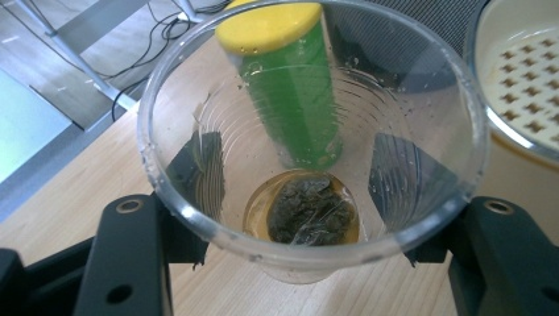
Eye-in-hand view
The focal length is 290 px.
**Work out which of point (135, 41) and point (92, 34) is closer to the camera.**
Point (92, 34)

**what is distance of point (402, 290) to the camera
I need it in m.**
0.2 m

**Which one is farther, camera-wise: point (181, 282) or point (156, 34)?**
Point (156, 34)

